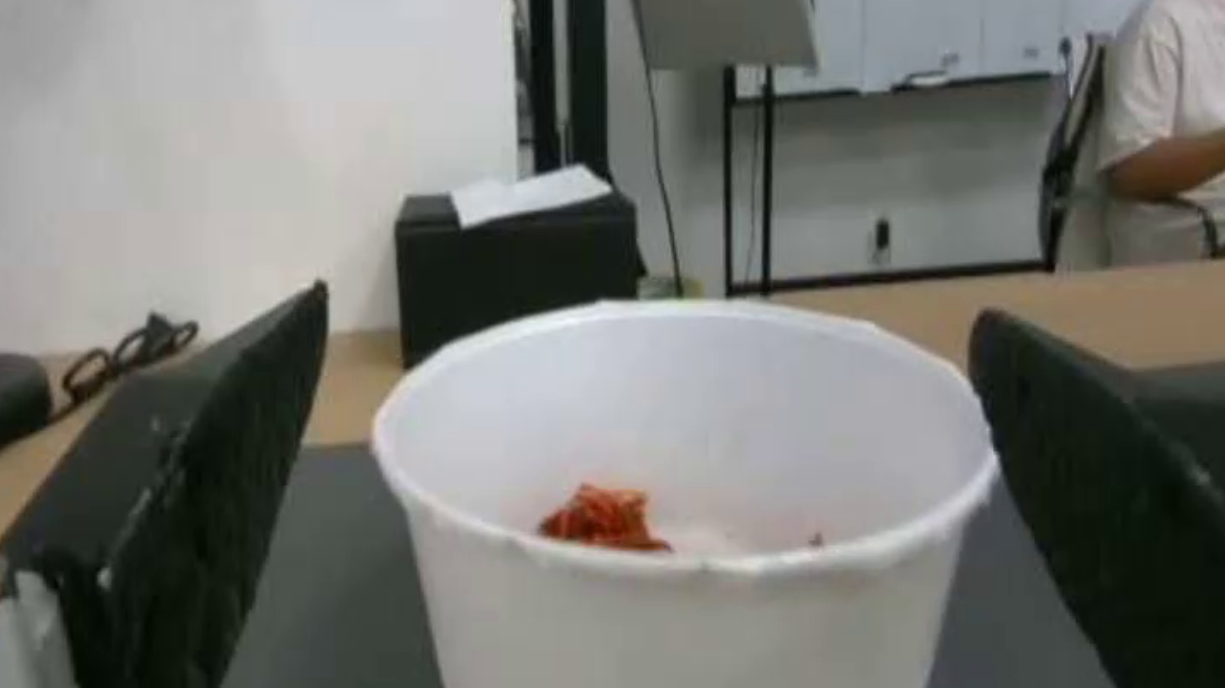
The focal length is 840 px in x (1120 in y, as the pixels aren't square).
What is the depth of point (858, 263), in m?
3.17
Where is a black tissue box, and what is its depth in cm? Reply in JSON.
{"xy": [498, 271], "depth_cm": 66.6}
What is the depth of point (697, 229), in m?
3.06
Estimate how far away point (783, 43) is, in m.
1.79
